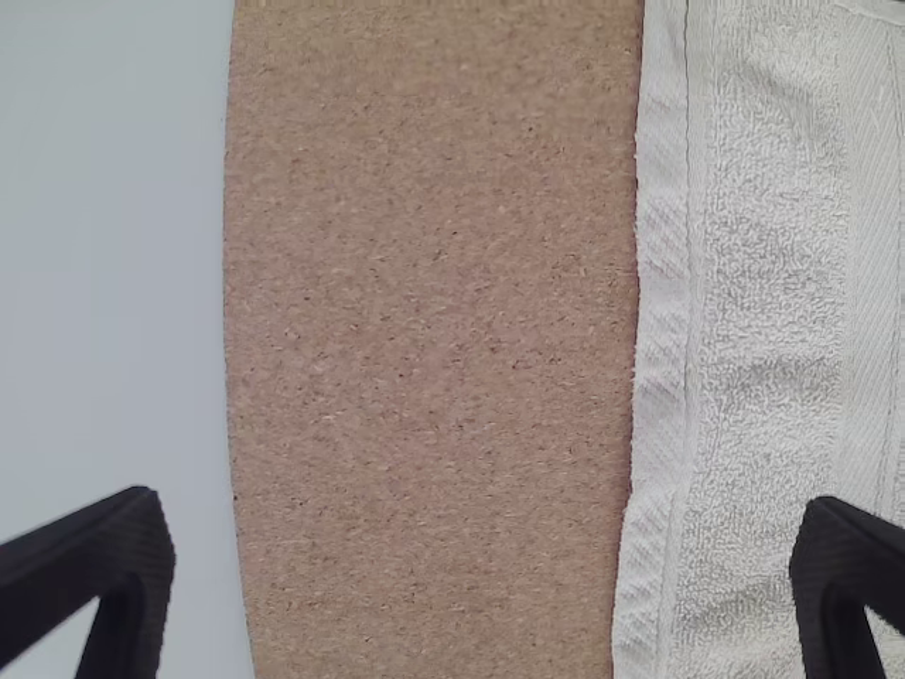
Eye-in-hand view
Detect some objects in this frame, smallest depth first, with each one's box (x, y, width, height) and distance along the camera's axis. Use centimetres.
white towel: [614, 0, 291, 679]; 19.6 cm
brown cork mat: [225, 0, 416, 679]; 20.0 cm

